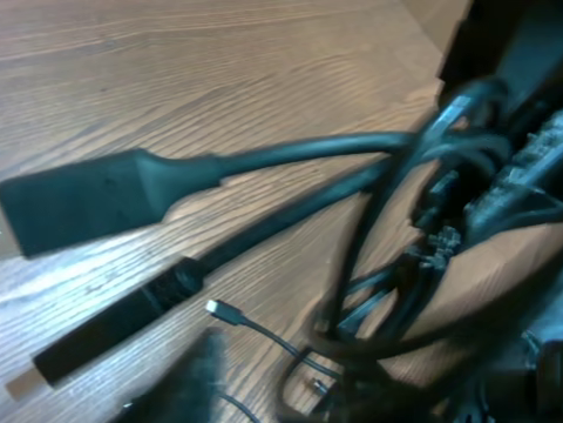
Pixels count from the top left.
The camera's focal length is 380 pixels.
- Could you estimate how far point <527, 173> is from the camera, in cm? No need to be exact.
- About 10 cm from the camera.
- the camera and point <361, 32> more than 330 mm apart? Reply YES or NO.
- YES.
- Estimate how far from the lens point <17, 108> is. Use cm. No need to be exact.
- Estimated at 36 cm.
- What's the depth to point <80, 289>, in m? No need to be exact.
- Roughly 0.33 m.
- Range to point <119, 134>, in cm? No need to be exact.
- I'd estimate 40 cm.
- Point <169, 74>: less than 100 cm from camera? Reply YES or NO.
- YES.
